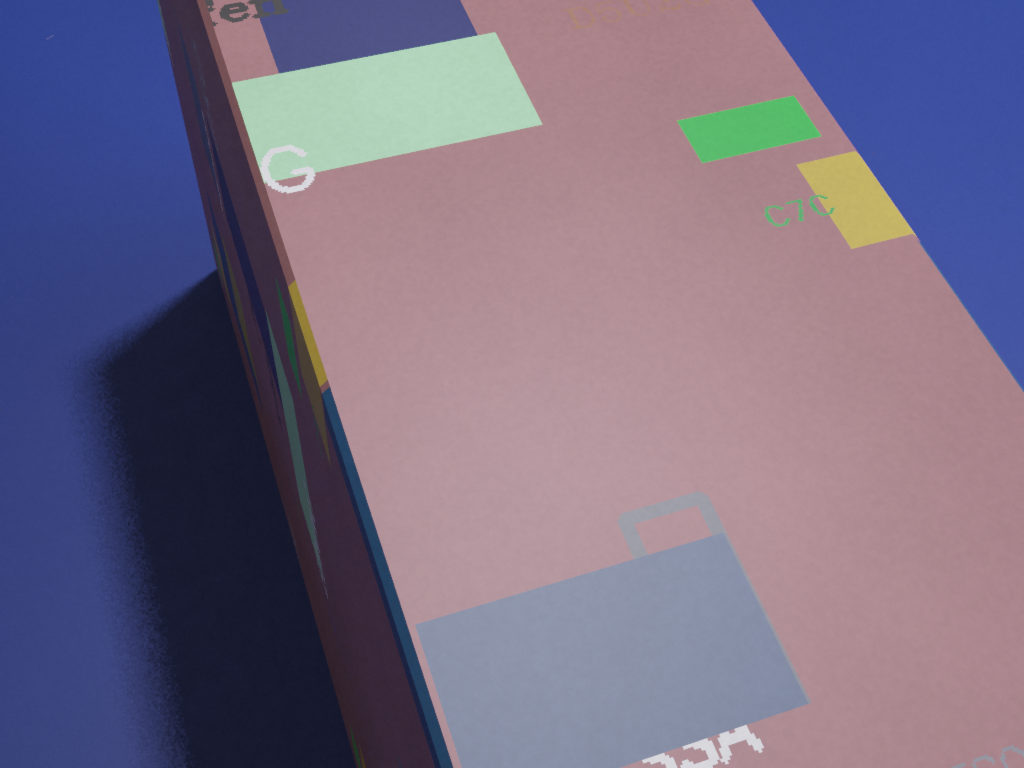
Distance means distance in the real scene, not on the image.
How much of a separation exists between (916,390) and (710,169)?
0.032m

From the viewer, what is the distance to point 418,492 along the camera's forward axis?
10.8 centimetres

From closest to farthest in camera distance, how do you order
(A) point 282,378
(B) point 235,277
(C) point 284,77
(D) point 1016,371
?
(C) point 284,77 < (A) point 282,378 < (B) point 235,277 < (D) point 1016,371

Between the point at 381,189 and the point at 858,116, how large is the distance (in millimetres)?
292

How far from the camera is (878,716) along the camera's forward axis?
9.8 cm

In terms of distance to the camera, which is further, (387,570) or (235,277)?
(235,277)

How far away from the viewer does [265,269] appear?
147 millimetres

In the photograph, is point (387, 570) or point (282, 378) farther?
point (282, 378)

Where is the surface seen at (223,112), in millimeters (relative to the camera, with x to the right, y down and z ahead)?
(-34, -32, 150)

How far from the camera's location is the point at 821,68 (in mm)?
400

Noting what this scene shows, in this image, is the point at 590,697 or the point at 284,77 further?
the point at 284,77

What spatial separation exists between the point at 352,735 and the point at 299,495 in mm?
61

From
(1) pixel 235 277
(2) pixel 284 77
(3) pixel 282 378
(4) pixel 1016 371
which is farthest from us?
(4) pixel 1016 371

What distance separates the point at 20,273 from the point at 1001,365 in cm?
28.2

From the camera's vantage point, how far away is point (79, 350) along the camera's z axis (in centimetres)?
32.3

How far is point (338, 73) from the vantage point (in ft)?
0.454

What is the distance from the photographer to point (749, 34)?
0.476ft

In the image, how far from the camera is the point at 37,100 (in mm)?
376

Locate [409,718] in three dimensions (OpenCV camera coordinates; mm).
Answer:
(-9, 29, 111)

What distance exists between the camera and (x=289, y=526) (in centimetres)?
29.3

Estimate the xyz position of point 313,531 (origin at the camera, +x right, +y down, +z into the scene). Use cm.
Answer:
(-3.0, 2.2, 19.2)

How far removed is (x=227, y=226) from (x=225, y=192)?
0.075ft

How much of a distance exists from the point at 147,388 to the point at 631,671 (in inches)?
9.49
